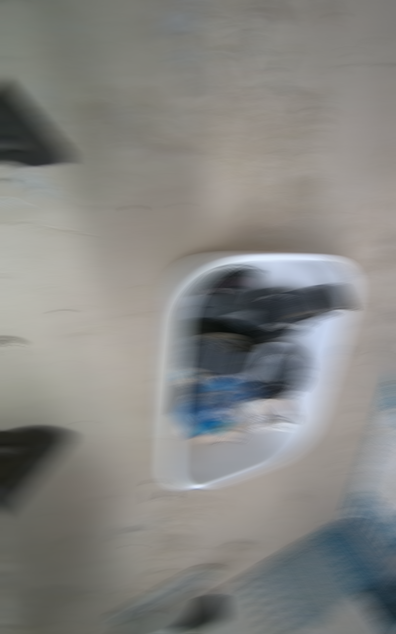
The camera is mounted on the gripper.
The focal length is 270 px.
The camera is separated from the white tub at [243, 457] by 324mm.
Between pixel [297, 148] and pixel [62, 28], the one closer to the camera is pixel [62, 28].
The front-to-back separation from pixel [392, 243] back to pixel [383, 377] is 127mm.
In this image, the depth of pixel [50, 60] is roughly 155mm.
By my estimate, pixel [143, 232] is 218mm from the camera.
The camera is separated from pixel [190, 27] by 170mm.
